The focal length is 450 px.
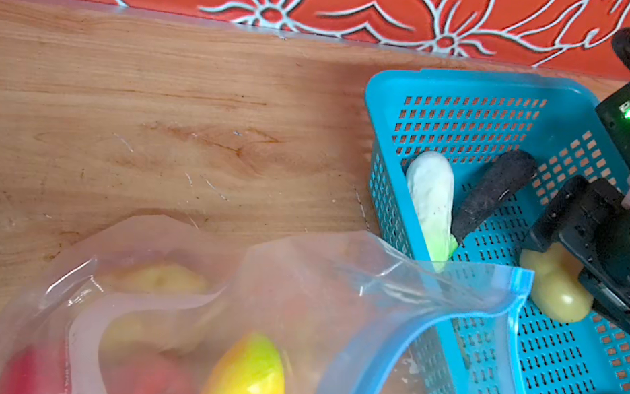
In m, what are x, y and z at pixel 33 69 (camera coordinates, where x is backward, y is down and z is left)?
(-0.437, -0.105, 0.254)

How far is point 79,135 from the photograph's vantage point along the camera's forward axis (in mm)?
415

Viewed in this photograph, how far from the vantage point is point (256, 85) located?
1.623ft

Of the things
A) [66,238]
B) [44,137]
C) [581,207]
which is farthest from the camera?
[44,137]

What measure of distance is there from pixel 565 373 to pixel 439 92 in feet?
0.911

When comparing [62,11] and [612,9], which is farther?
[612,9]

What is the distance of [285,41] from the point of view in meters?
0.539

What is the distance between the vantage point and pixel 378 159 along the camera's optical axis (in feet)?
1.235

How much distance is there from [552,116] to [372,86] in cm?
21.8

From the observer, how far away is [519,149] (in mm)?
493

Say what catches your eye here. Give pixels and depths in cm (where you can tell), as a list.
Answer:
- zipper (370,372)
- potato (157,277): 35.7 cm

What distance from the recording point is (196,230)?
39.6cm

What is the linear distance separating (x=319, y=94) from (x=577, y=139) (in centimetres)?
27.6

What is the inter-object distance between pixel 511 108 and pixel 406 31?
0.197 metres

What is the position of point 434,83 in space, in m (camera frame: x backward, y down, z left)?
(-0.409, -0.093, -0.108)

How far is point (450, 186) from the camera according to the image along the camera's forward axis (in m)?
0.435

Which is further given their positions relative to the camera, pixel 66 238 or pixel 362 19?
pixel 362 19

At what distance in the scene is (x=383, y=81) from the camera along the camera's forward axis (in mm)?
389
